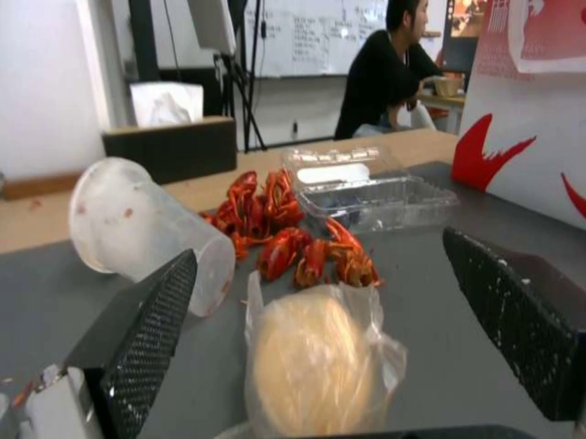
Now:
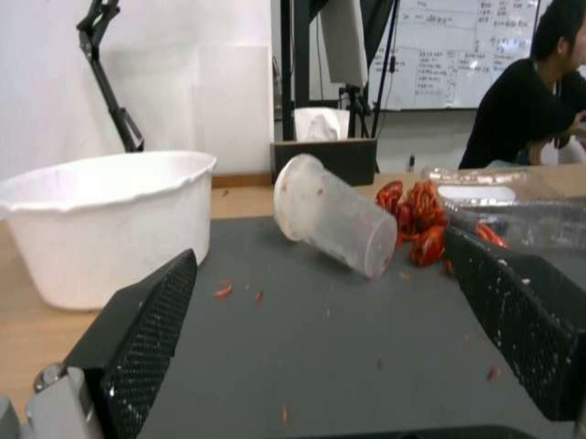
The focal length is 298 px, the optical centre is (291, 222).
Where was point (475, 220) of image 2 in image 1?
[327, 213]
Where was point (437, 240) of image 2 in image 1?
[285, 247]
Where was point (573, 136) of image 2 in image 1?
[419, 101]
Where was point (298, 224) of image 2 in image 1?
[104, 255]
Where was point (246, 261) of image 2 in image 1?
[27, 326]
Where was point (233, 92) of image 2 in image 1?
[31, 64]
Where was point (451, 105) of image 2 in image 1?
[326, 72]
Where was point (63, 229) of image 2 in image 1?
out of view
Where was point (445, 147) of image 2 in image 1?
[324, 112]
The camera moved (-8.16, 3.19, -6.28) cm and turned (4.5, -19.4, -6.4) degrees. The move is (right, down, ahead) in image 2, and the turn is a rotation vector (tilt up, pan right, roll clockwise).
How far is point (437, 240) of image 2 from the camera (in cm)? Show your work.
Same point in image 1: (285, 247)
Lens distortion: small
With the camera's turn undone = (285, 247) rotated by (-4.5, 19.4, 6.4) degrees = (385, 278)
Parallax in x = 385 − 437 = -52 px
Pixels from centre = 385 − 291 = 94 px
Depth = (focal length × move right − pixels from centre × move ahead) ÷ parallax = (298 × (-8.16) − 94 × (-6.28)) ÷ (-52) = (-2431.68 − (-590.32)) ÷ (-52) = -1841.36 ÷ (-52) = 35.4 cm
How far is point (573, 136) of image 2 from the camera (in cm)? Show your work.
Same point in image 1: (419, 101)
Lens distortion: small, but non-square pixels can throw off triangulation
Estimated depth ≈ 145.7 cm
